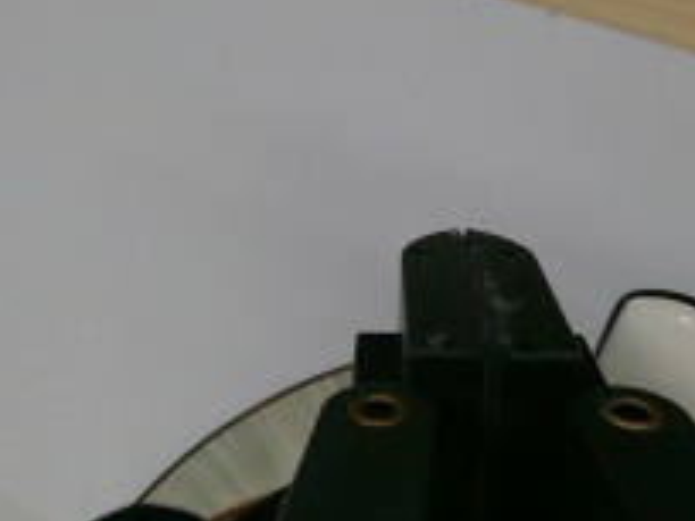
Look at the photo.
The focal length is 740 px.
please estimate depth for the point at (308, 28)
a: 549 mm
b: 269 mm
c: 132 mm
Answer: b
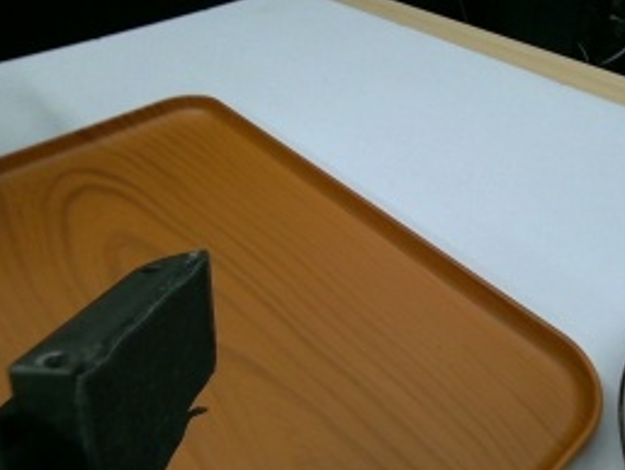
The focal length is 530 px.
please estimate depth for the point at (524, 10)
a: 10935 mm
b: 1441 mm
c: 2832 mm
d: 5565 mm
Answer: b
